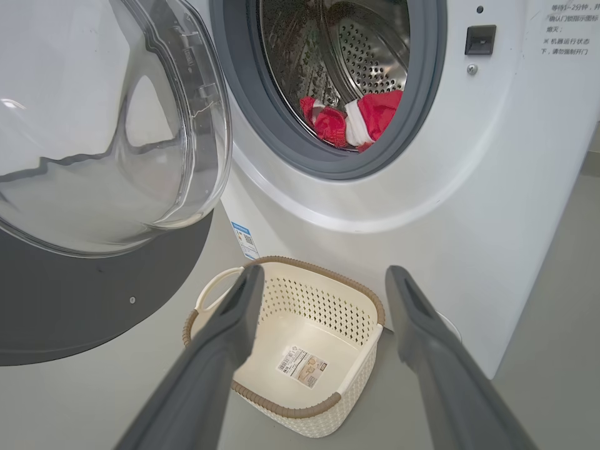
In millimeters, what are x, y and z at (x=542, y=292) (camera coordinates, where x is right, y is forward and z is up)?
(452, 545, -126)

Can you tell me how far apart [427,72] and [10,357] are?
415 millimetres

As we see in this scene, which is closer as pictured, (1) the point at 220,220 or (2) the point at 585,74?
(2) the point at 585,74

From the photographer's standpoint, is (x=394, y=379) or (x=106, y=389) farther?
(x=106, y=389)

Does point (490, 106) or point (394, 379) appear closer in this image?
point (490, 106)

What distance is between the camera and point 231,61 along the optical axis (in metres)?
0.45

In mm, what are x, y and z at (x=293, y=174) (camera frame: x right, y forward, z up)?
(-10, 494, 82)

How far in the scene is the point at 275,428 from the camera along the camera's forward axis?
0.46 meters

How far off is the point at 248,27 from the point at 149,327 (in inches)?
24.16

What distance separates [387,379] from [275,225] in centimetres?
32.5

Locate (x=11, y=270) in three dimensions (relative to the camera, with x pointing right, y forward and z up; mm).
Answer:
(-216, 232, -34)

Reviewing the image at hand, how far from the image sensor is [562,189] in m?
0.24

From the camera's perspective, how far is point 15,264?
23.4cm

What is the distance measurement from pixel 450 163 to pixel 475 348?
0.27 meters

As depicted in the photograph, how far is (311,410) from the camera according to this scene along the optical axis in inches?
13.05

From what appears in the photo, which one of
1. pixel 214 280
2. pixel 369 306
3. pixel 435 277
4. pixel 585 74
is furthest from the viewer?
pixel 214 280

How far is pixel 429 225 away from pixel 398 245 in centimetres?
6.2

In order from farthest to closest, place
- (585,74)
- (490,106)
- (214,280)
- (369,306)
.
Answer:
(214,280)
(369,306)
(490,106)
(585,74)

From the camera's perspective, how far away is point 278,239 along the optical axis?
606 mm

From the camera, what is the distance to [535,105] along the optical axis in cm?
21.9

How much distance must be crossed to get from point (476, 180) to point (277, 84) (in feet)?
1.17

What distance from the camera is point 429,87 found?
281 millimetres

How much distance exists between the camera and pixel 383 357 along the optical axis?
0.51 meters
